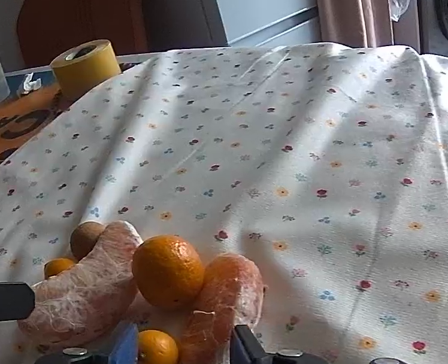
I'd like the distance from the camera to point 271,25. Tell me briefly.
Depth: 41.6 inches.
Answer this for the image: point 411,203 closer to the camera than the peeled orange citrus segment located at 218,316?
No
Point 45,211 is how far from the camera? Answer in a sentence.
The depth is 12.9 inches.
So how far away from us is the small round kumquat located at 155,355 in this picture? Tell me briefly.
Looks like 7.4 inches.
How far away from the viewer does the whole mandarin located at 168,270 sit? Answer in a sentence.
The whole mandarin located at 168,270 sits about 8.4 inches away.
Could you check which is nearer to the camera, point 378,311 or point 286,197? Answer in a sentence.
I'd say point 378,311.
